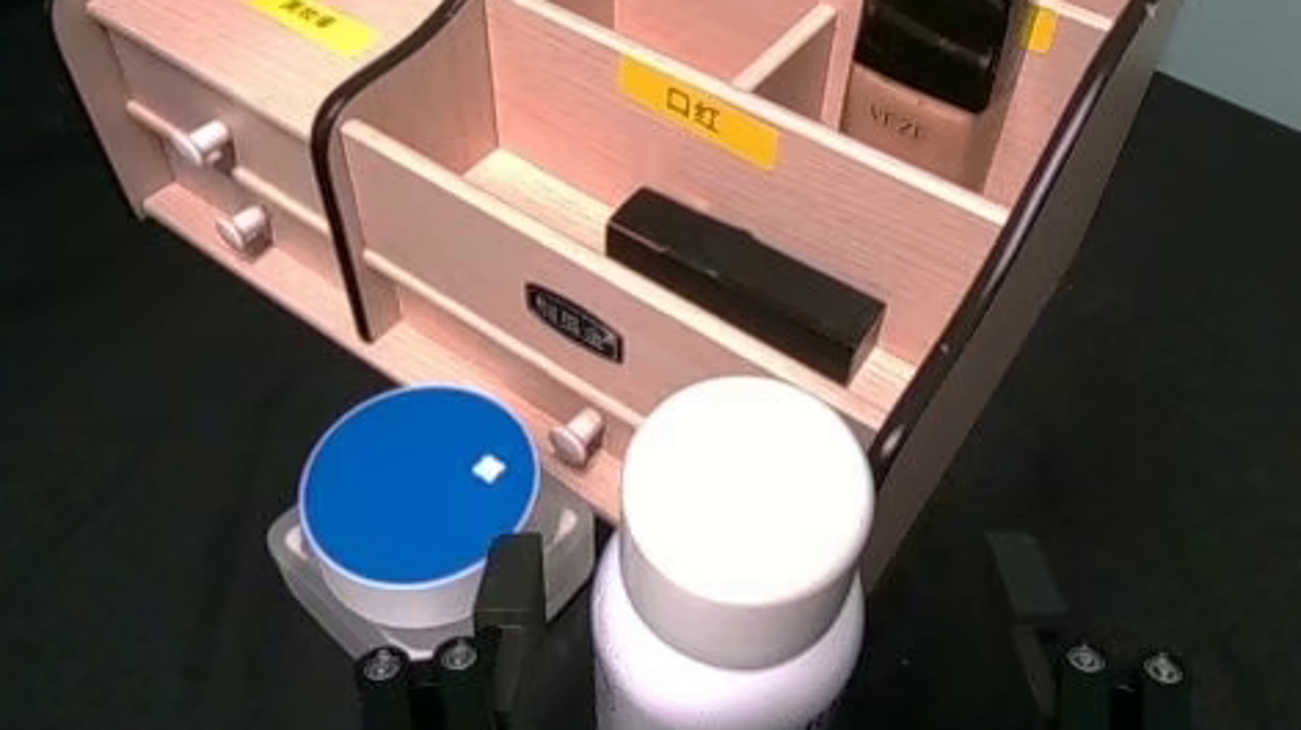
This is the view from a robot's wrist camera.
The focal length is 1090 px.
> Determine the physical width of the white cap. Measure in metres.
about 0.033 m
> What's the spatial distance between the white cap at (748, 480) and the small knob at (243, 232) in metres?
about 0.249 m
